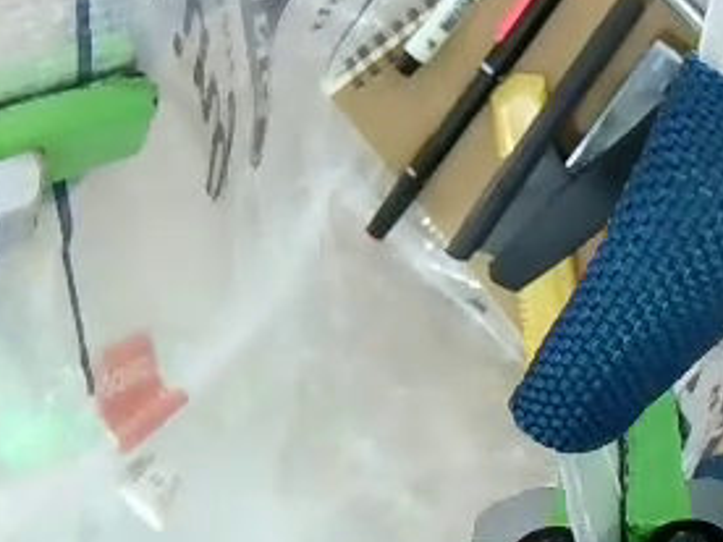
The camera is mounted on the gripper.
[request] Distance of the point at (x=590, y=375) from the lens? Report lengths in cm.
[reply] about 8.7 cm
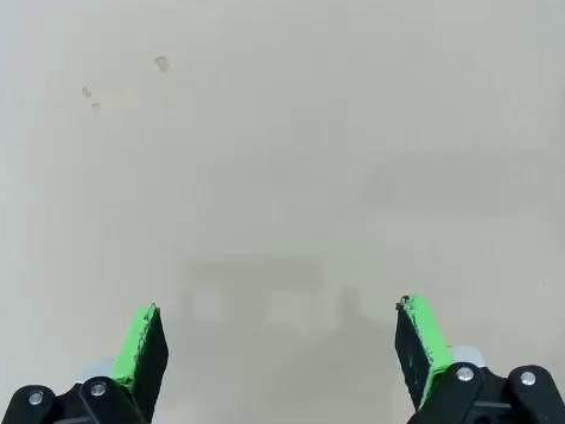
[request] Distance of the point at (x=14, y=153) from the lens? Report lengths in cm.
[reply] about 28.3 cm
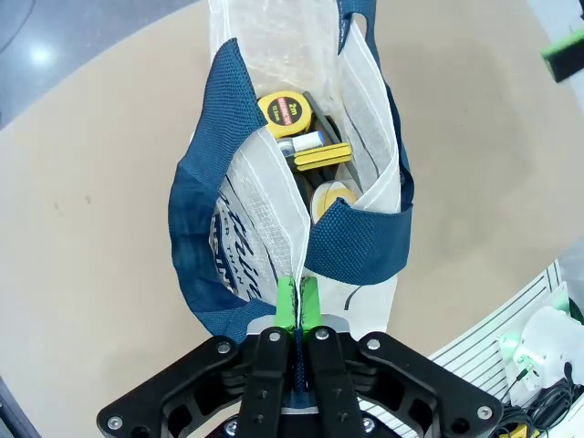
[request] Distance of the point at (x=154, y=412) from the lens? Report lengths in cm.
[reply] about 7.6 cm
